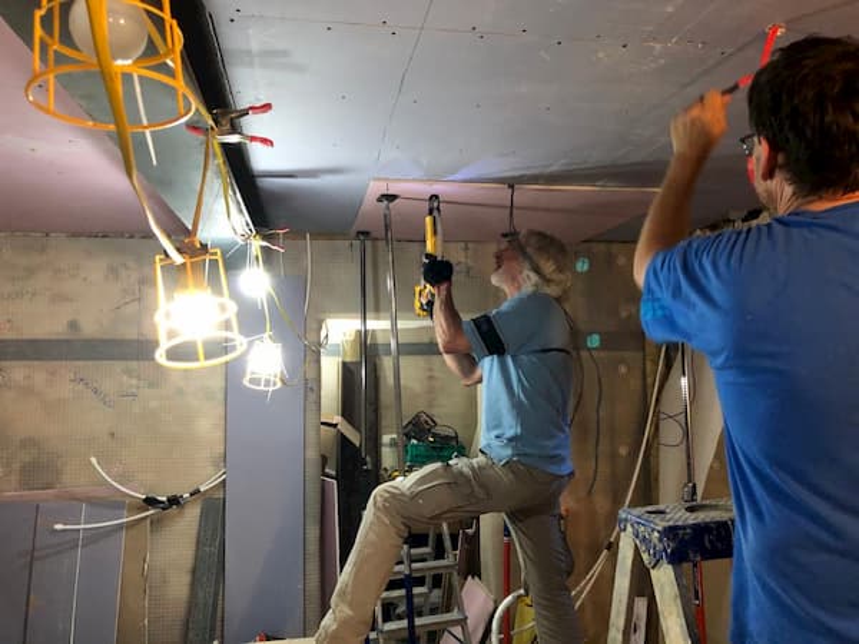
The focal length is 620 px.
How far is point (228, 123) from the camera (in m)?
1.633
